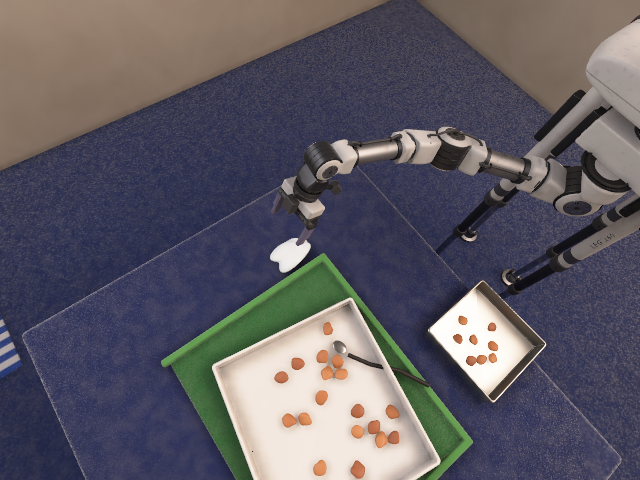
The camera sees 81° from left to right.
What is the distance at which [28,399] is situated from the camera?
61.68 inches

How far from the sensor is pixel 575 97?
95.9cm

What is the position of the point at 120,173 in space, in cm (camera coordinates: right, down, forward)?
(-109.4, -36.5, 204.7)

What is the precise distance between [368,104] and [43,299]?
2.078 meters

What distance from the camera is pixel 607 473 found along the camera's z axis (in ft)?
3.136

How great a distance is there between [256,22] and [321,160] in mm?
1939

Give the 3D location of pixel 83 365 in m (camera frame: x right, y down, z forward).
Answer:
(-0.610, 0.324, 0.962)

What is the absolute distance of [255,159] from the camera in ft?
7.073

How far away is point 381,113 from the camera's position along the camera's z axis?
7.800 ft

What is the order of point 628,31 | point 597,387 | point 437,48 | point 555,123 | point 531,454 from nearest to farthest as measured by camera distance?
point 628,31 < point 531,454 < point 555,123 < point 597,387 < point 437,48

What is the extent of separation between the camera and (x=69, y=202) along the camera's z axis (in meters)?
1.952

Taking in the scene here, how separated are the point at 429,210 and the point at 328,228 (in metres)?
1.106

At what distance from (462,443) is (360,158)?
0.747 metres

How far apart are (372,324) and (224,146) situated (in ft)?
5.073

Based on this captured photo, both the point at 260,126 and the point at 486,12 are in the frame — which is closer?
the point at 260,126

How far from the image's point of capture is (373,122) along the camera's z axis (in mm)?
2341

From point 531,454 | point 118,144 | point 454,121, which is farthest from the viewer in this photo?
point 454,121

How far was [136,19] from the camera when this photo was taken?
6.001ft

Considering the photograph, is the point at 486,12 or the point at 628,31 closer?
the point at 628,31

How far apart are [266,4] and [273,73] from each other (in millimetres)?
384

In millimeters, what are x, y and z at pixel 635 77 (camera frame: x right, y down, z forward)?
(629, -324, 744)

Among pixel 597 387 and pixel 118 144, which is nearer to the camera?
pixel 597 387

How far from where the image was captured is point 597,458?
968 mm
